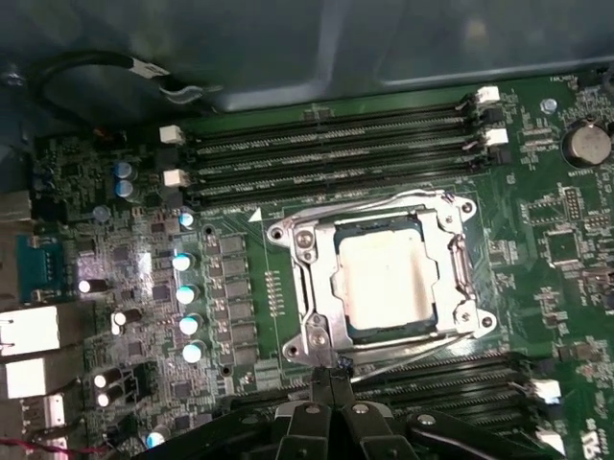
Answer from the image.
So how far away from us is the cpu seen at (389, 274) in this picture? (Unit: cm) No need to be exact. Answer in a sentence.
Answer: It's 18 centimetres away.
What's the range from the camera to the spot at (300, 391)? (Unit: cm) No need to be exact. Tell me briefly.
Answer: Close to 18 centimetres.
Estimate depth: the spot at (172, 51). (Unit: cm) No need to be exact. Tell me briefly.
Answer: Close to 14 centimetres.
What's the distance from my viewpoint to the spot at (229, 266)? (Unit: cm) No need to be exact. Answer in a sentence.
Answer: I'd say 18 centimetres.
Work out how far the spot at (20, 342) is from the camera's viewpoint. (Unit: cm) No need to be exact. Tell me briefly.
Answer: Approximately 15 centimetres.
